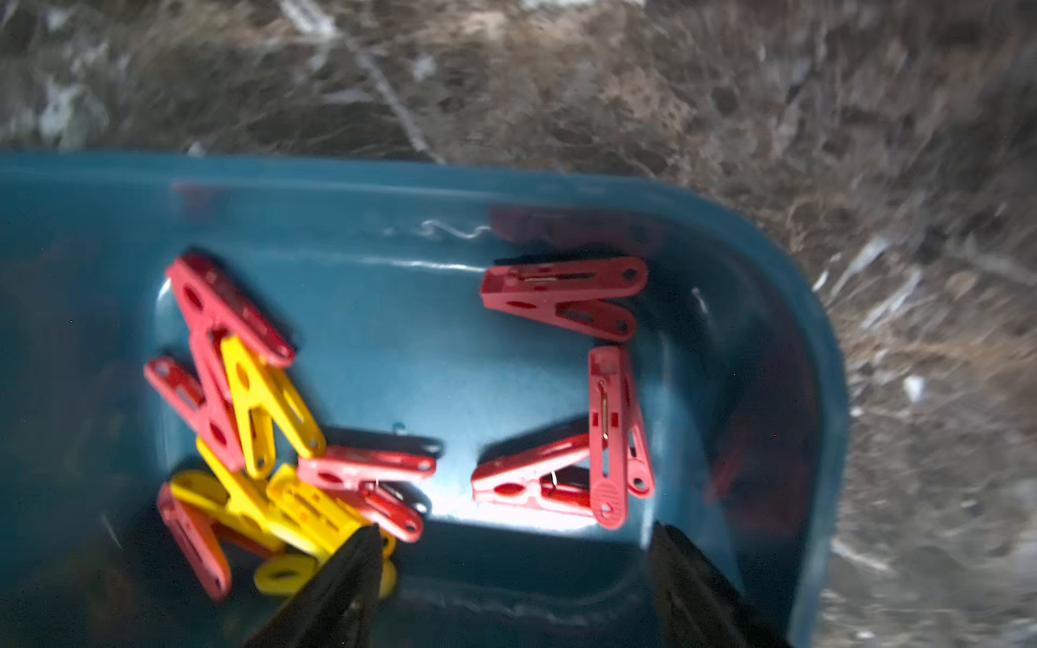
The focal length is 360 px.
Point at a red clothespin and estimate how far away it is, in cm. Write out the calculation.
Position in the image: (552, 293)
Edge pixels: (489, 268), (617, 298)
Apparent size = sqrt((617 - 489)^2 + (298 - 268)^2) = 131 px
Real size ≈ 4.7 cm
Depth = focal length * real size / apparent size = 360 * 4.7 / 131 = 12.9 cm
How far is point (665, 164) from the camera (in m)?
0.131
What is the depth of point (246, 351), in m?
0.144
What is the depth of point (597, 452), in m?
0.128
